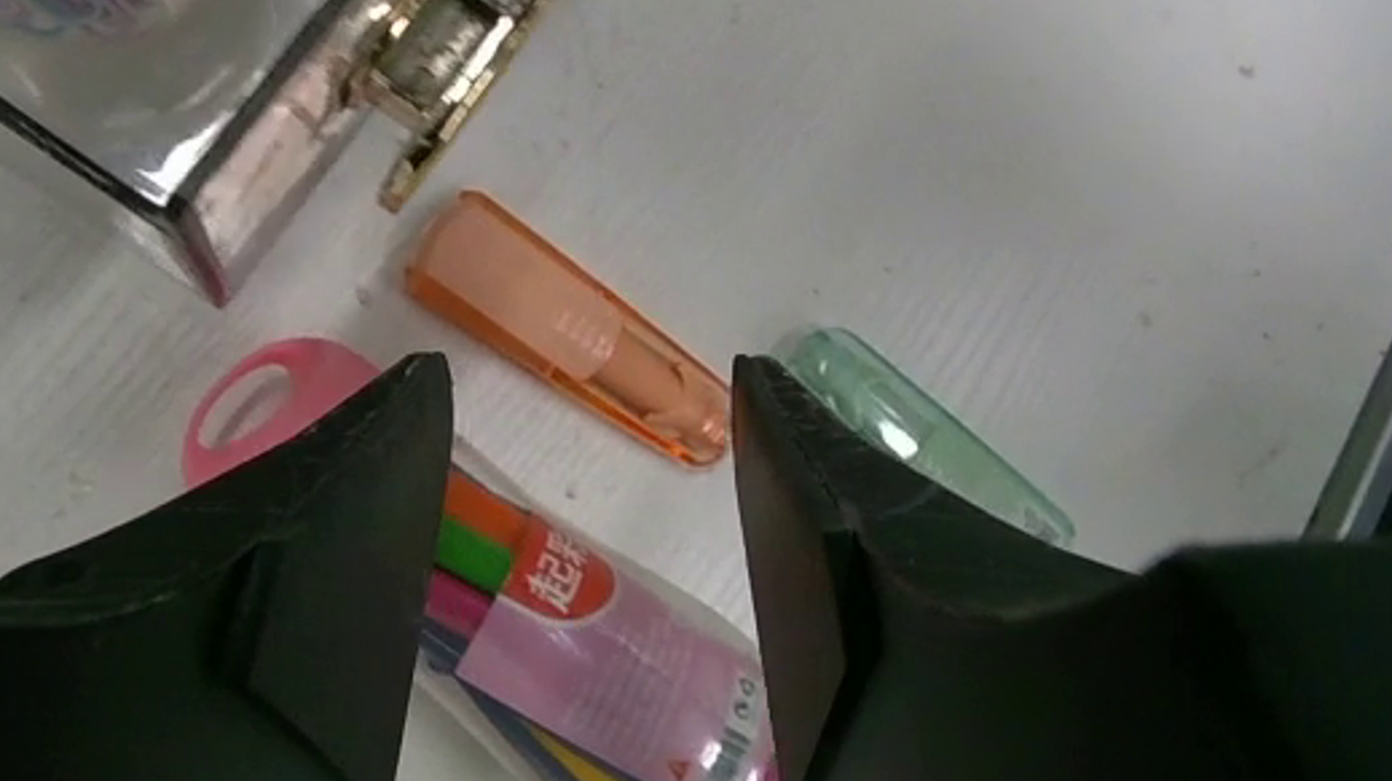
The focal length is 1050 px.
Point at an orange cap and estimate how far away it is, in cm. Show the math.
Position in the image: (484, 272)
Edges: (549, 383), (605, 291)
Size in pixels = √((605 - 549)² + (383 - 291)²) = 108 px
Real size ≈ 2.4 cm
Distance = focal length × real size / size in pixels = 1050 × 2.4 / 108 = 23.3 cm
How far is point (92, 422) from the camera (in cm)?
21.5
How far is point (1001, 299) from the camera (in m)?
0.279
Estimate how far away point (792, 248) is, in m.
0.265
